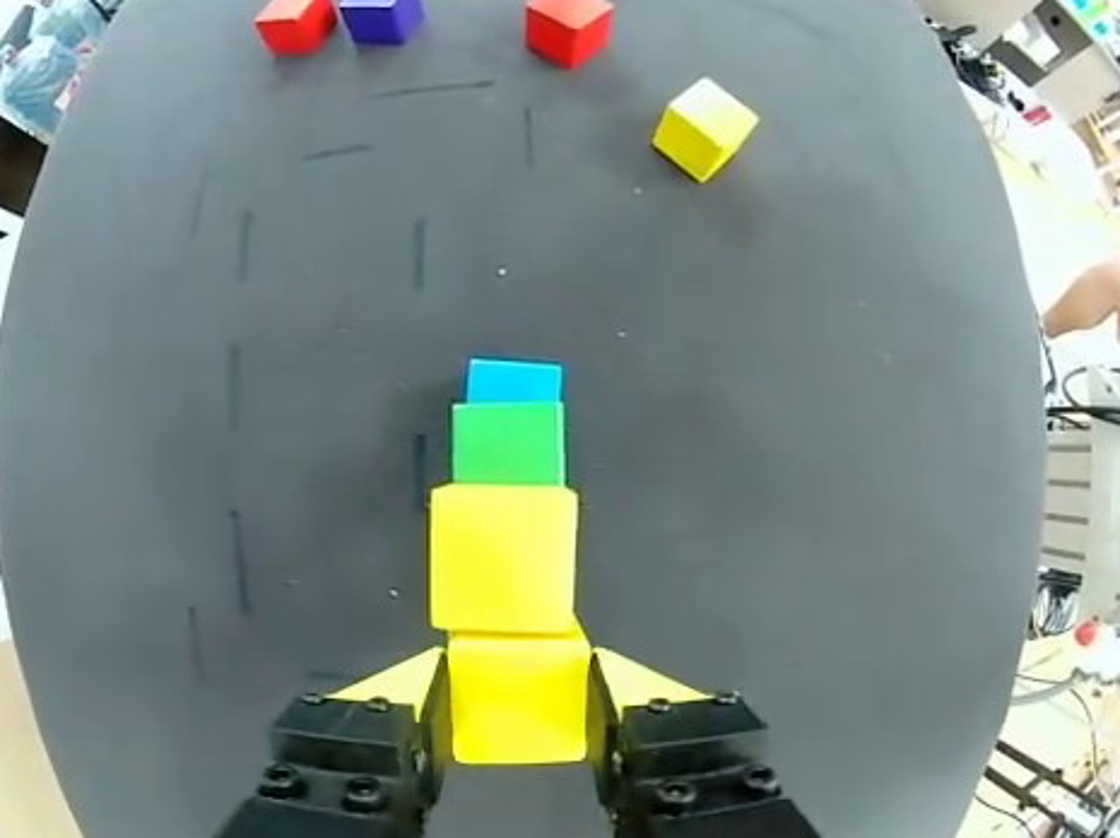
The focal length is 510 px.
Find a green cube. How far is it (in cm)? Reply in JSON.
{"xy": [502, 441], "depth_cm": 13.2}
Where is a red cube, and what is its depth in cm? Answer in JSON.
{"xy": [550, 30], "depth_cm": 16.8}
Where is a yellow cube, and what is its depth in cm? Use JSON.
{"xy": [704, 126], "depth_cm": 15.8}
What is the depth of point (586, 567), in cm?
19.3
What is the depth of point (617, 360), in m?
0.19
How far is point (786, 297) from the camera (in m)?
0.19
